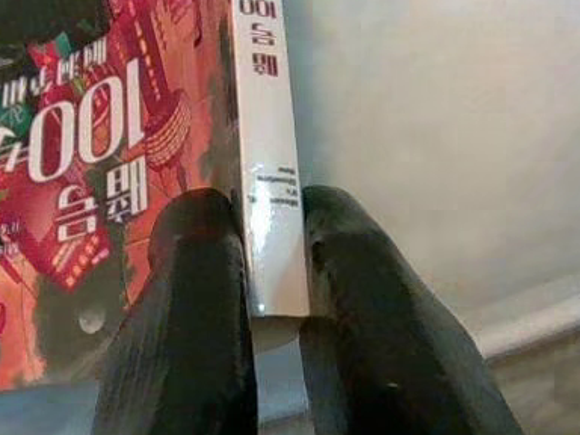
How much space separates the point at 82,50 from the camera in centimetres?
19.7

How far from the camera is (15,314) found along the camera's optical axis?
17.1 centimetres

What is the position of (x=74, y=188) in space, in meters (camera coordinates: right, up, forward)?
(-0.064, 0.009, 0.179)

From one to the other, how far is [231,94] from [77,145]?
98 millimetres

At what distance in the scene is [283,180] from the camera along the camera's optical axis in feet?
0.302

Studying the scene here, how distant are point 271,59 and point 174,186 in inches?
2.42

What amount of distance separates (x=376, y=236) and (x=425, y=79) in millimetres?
139

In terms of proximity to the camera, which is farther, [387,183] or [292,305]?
[387,183]

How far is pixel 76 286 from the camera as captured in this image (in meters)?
0.166

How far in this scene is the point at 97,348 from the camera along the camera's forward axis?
0.158 m

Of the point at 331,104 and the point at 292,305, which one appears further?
the point at 331,104

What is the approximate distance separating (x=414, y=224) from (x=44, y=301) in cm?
11.4

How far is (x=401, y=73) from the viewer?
0.210 metres

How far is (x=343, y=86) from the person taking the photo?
0.685 feet

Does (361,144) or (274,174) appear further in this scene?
(361,144)

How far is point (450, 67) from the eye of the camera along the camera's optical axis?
0.688ft

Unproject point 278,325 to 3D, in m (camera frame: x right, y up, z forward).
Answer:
(-0.002, -0.015, 0.085)

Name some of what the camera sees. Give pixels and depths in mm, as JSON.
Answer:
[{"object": "book", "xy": [79, 124], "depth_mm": 187}]
